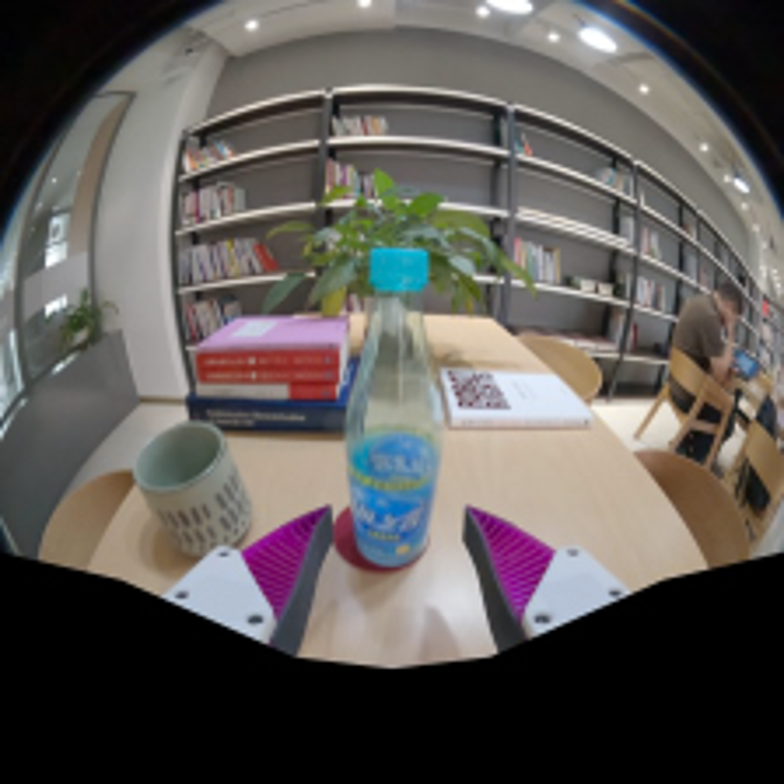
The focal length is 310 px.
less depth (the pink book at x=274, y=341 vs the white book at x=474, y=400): the pink book
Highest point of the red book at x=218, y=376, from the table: 86 millimeters
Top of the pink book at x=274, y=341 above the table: 121 millimeters
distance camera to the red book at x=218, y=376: 360 millimeters
